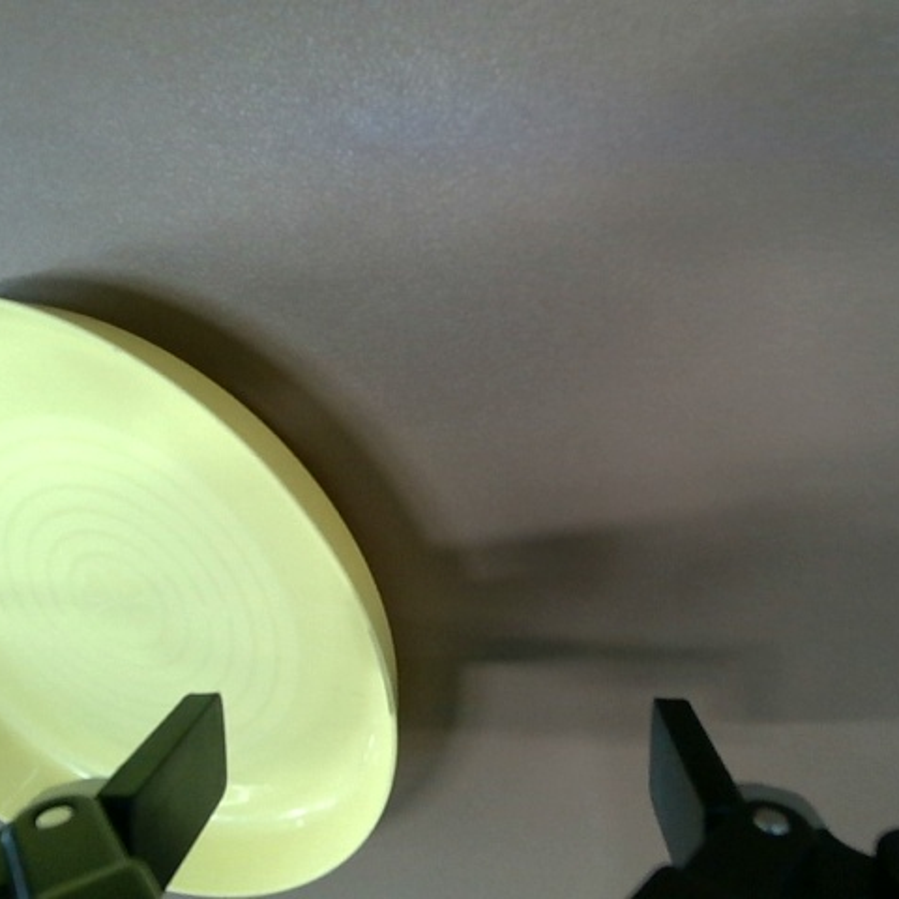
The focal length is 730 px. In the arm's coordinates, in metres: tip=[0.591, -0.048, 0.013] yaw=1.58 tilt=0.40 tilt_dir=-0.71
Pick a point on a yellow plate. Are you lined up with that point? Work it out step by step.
Yellow plate: pixel (111, 544)
Where the gripper would land: (465, 672)
Error right in the image ≈ -0.096 m
Error up in the image ≈ 0.024 m
Image right, in the arm's axes = (cos(yaw), sin(yaw)) = (cos(1.58), sin(1.58)) = (-0.009, 1.000)
Image up, in the arm's axes = (-sin(yaw), cos(yaw)) = (-1.000, -0.009)
Move = error right × image right + error up × image up = -0.096 × (-0.009, 1.000) + 0.024 × (-1.000, -0.009) = (-0.023, -0.096) m
Target = tip + move = (0.591, -0.048) + (-0.023, -0.096) = (0.568, -0.144) m
Distance to move = √((-0.023)² + (-0.096)²) = 0.099 m
Lined up (within 0.02 m)? 0.099 ≥ 0.02, so no
